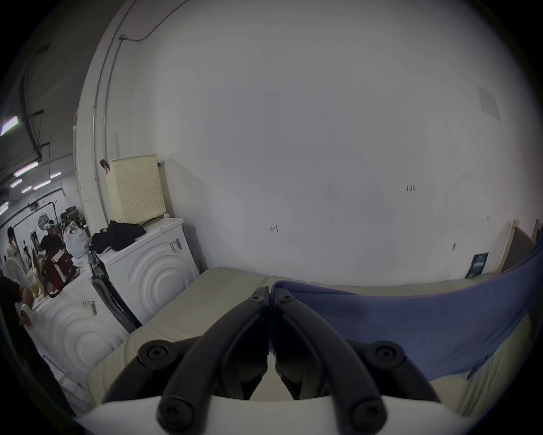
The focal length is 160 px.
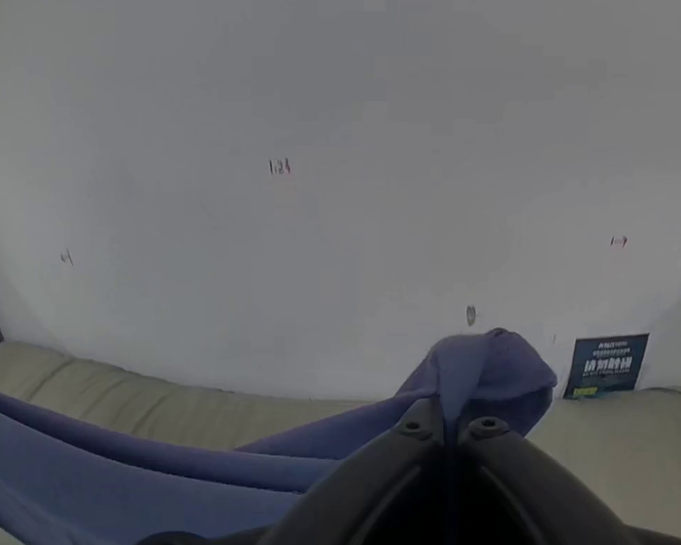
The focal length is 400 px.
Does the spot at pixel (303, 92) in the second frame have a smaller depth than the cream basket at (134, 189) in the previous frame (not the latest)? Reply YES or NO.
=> YES
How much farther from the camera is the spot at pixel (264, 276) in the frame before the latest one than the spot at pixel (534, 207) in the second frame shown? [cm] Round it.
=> 27 centimetres
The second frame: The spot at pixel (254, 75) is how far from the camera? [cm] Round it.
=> 61 centimetres
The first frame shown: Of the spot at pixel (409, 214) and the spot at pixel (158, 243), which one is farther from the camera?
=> the spot at pixel (158, 243)
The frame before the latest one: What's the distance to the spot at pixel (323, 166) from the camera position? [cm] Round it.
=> 63 centimetres
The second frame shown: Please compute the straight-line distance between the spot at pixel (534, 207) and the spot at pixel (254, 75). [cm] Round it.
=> 52 centimetres
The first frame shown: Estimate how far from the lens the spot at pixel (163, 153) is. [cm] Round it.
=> 100 centimetres
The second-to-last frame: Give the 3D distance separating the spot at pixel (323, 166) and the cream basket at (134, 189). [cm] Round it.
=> 114 centimetres
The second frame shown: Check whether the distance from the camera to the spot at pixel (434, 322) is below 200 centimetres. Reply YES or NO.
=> YES
